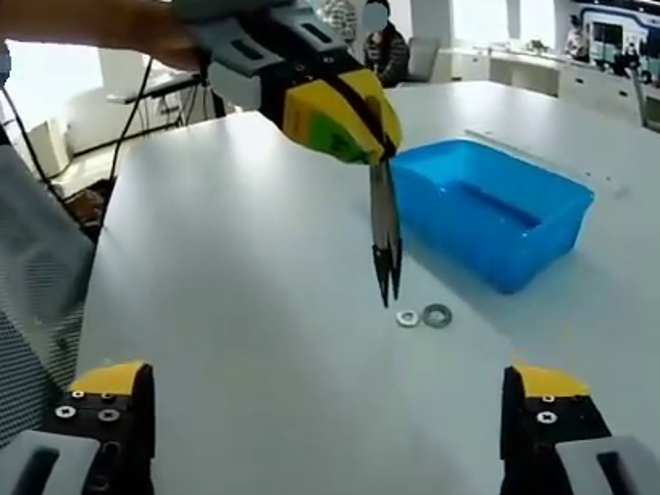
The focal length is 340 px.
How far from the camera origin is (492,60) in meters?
2.507

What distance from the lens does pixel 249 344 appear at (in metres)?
0.204

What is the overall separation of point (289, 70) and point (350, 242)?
0.168m

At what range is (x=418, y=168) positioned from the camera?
0.321m

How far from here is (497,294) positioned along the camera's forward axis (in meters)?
0.218

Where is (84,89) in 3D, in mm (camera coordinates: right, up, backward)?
(-3116, 1909, -3133)

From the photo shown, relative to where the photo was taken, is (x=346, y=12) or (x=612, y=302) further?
(x=346, y=12)

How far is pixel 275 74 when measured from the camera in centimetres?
14.1

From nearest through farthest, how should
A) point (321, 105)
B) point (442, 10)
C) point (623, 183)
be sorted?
point (321, 105)
point (623, 183)
point (442, 10)

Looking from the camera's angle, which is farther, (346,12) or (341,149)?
(346,12)

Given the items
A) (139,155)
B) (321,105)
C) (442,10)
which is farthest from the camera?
(442,10)

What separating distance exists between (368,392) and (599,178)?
42.8cm

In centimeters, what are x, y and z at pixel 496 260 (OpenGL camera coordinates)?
(11.4, -1.1, -21.5)

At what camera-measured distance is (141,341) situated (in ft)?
0.672

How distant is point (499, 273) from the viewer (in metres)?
0.216

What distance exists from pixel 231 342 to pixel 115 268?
161mm

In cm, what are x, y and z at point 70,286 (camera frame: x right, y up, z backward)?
(-24.7, -4.3, -25.6)

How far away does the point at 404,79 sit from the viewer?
2.059 metres

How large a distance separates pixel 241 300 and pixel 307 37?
0.585ft

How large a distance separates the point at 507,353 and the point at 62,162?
4555mm

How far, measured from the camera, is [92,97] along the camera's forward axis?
127.33 inches

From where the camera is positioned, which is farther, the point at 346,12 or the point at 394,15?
the point at 394,15

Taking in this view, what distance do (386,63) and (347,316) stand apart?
7.422ft
